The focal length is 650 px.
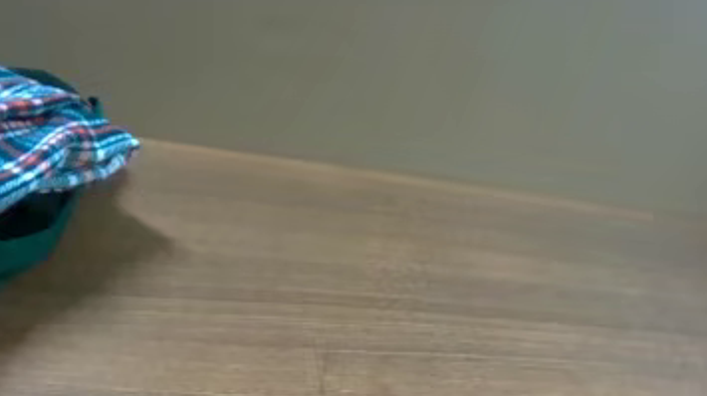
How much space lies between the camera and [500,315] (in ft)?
1.500

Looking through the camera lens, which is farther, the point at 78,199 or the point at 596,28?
the point at 596,28

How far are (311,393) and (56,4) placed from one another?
39.1 cm

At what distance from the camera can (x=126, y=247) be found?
1.435 feet

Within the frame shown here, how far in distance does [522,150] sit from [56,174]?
44.4cm

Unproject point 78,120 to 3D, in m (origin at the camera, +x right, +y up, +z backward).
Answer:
(-0.167, 0.047, -0.401)

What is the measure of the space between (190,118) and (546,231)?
0.345 meters

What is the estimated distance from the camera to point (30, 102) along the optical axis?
390 millimetres

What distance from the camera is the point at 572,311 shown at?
48.4cm

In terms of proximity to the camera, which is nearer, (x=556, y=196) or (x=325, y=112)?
(x=325, y=112)

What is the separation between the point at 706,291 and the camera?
56.1cm

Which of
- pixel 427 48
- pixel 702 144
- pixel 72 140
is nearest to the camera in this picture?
pixel 72 140

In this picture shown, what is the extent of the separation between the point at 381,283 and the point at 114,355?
0.626 ft

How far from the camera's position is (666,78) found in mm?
636

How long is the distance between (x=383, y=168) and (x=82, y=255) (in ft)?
1.031

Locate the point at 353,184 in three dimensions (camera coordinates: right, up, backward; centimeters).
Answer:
(0.0, 1.2, -60.5)

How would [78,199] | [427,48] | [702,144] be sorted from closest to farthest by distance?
1. [78,199]
2. [427,48]
3. [702,144]

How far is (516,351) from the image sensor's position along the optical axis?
423 mm

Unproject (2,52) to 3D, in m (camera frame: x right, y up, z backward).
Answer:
(-0.293, 0.121, -0.553)

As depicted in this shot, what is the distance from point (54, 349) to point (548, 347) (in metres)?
0.307

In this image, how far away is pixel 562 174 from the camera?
67.6 cm

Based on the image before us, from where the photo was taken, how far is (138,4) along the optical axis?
1.793ft
